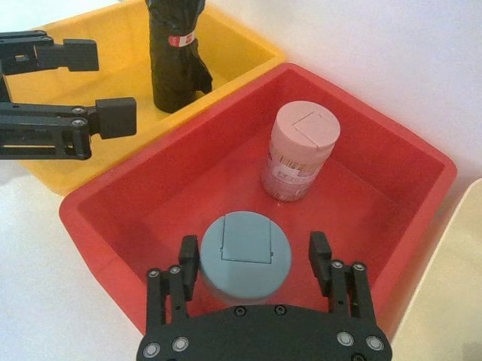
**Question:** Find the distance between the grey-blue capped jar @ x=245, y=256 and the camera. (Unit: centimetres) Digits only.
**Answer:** 15.6

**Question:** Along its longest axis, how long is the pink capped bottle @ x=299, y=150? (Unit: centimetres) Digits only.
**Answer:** 8.9

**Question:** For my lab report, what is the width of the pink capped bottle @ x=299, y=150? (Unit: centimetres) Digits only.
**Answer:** 4.6

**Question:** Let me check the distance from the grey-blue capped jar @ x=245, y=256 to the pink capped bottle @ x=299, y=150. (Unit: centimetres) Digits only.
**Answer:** 9.5

